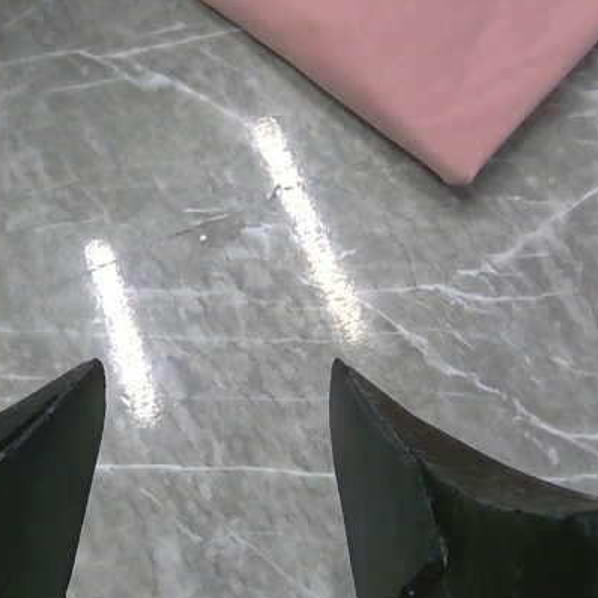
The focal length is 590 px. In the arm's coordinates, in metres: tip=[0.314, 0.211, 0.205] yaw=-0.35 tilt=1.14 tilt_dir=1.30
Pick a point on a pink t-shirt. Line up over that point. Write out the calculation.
Pink t-shirt: at (442, 44)
Going straight down, the gripper lands at: (287, 424)
Error right in the picture ≈ 0.096 m
Error up in the picture ≈ 0.211 m
Picture right, in the arm's axes = (cos(yaw), sin(yaw)) = (cos(-0.35), sin(-0.35)) = (0.939, -0.343)
Picture up, in the arm's axes = (-sin(yaw), cos(yaw)) = (0.343, 0.939)
Move = error right × picture right + error up × picture up = 0.096 × (0.939, -0.343) + 0.211 × (0.343, 0.939) = (0.163, 0.165) m
Goal = tip + move = (0.314, 0.211) + (0.163, 0.165) = (0.477, 0.376) m
Length of the move = √(0.163² + 0.165²) = 0.232 m
Lined up already (within 0.02 m)? 0.232 ≥ 0.02, so no
